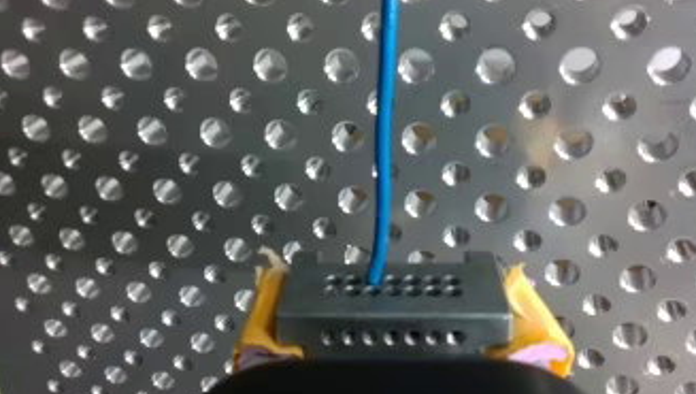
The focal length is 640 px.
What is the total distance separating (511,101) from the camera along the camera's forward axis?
161 millimetres

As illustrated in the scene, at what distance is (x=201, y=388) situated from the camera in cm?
24.2

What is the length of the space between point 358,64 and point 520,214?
60 mm

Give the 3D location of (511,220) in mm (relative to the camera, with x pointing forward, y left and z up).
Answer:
(176, -46, -7)

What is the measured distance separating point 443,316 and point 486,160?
2.99 inches

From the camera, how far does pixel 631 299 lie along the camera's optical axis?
6.99 inches

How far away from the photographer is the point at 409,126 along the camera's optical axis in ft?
0.56

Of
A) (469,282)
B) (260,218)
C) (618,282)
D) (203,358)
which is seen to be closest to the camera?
(469,282)

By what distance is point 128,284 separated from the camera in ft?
0.74

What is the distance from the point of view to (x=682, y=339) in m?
0.18

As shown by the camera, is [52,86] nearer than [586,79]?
No

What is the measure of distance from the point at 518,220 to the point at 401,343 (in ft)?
0.27

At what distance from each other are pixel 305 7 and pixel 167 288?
4.36 inches

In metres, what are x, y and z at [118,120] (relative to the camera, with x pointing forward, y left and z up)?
(0.195, 0.068, 0.023)

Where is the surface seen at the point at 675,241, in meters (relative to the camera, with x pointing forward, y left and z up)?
(0.167, -0.087, -0.012)

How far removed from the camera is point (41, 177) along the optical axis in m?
0.21

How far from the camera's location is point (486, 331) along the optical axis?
10.4 cm

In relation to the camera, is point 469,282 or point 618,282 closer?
point 469,282

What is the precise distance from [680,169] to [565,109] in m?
0.03

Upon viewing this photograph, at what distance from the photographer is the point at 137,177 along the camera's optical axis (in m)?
0.20

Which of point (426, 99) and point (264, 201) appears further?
point (264, 201)

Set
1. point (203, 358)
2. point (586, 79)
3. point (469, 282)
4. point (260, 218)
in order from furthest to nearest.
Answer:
point (203, 358) > point (260, 218) > point (586, 79) > point (469, 282)

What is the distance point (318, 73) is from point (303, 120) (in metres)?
0.01
